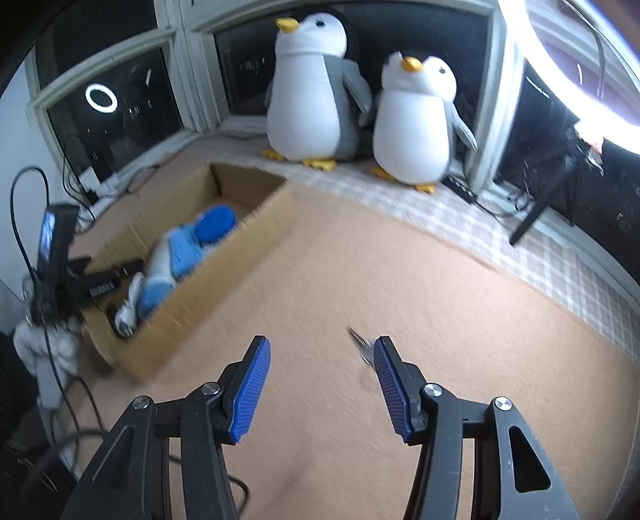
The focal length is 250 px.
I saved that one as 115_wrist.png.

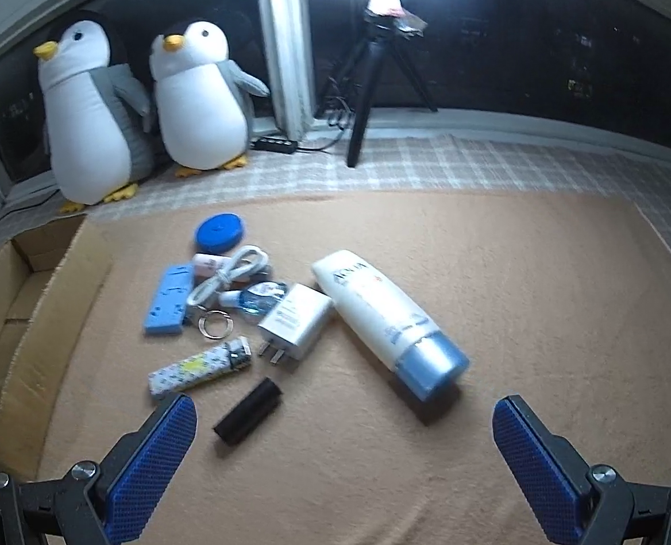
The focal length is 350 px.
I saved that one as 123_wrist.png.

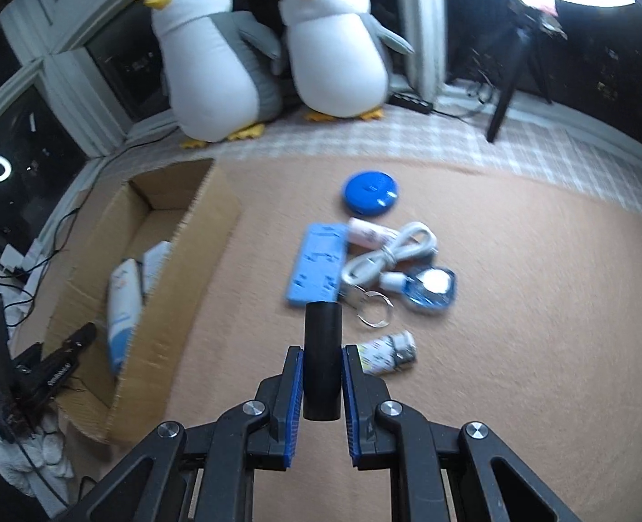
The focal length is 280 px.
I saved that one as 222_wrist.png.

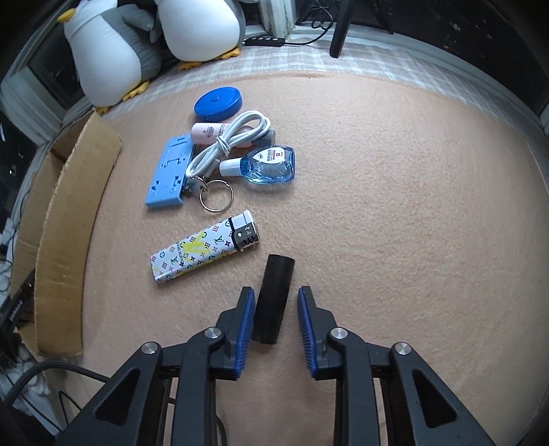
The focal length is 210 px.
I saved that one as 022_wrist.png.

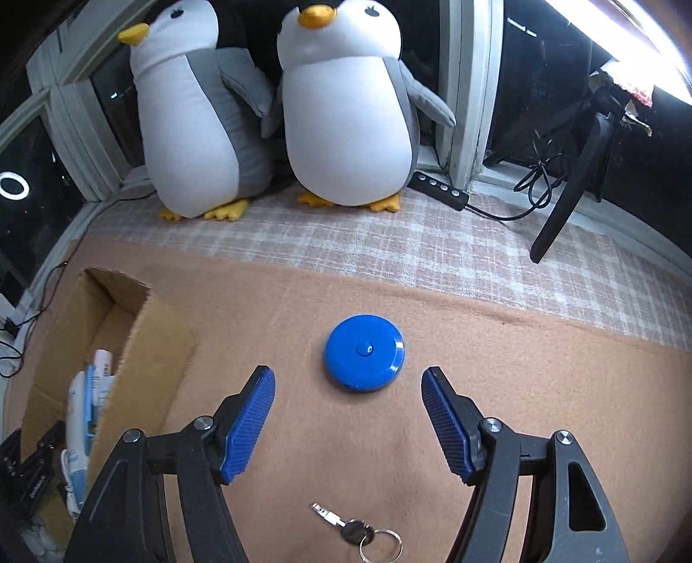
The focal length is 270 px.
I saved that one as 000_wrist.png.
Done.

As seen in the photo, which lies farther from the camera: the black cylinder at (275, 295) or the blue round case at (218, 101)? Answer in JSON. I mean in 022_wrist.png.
{"value": "blue round case"}
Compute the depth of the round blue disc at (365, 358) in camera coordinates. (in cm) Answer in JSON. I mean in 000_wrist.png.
{"value_cm": 16.0}
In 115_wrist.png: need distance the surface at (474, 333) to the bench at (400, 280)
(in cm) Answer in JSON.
{"value_cm": 9.6}
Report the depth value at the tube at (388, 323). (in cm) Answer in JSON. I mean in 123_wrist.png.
{"value_cm": 23.0}
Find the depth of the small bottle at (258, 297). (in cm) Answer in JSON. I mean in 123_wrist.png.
{"value_cm": 27.0}
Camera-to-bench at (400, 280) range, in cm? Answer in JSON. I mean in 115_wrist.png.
{"value_cm": 24.8}
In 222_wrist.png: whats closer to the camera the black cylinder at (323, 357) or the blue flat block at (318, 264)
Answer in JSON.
{"value": "black cylinder"}
